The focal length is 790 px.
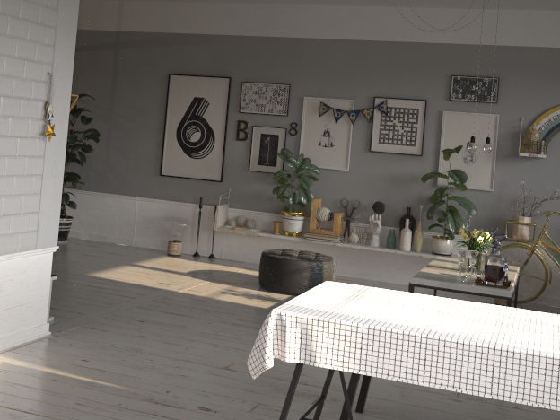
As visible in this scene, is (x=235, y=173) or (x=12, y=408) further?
(x=235, y=173)

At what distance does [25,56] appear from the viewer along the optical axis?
15.7 feet

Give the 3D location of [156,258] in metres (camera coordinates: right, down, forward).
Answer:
(-1.38, 0.54, 8.94)

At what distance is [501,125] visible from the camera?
326 inches

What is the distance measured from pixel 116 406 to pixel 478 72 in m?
5.62

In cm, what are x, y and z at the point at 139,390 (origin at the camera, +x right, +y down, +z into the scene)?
(-77, 98, 448)

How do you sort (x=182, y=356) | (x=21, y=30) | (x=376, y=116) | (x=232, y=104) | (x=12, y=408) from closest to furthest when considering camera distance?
(x=12, y=408) < (x=21, y=30) < (x=182, y=356) < (x=376, y=116) < (x=232, y=104)

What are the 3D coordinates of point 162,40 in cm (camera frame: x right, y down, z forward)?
(-143, -206, 950)

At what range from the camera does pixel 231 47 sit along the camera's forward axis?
30.2 feet

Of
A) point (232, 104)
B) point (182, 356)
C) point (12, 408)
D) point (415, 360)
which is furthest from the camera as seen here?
point (232, 104)

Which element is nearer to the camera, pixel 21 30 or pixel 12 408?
pixel 12 408

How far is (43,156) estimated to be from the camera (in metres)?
5.12

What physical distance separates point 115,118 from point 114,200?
102 cm

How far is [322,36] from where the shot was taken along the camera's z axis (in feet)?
29.0

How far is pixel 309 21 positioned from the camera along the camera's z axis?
29.2ft

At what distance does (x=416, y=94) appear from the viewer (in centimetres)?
855

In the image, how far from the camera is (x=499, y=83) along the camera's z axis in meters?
8.26

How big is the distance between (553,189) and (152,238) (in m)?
4.62

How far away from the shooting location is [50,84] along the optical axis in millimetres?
5020

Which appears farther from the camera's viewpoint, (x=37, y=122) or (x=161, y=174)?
(x=161, y=174)

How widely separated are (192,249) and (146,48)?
2521 millimetres

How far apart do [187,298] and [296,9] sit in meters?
3.74

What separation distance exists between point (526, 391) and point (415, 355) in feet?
1.27
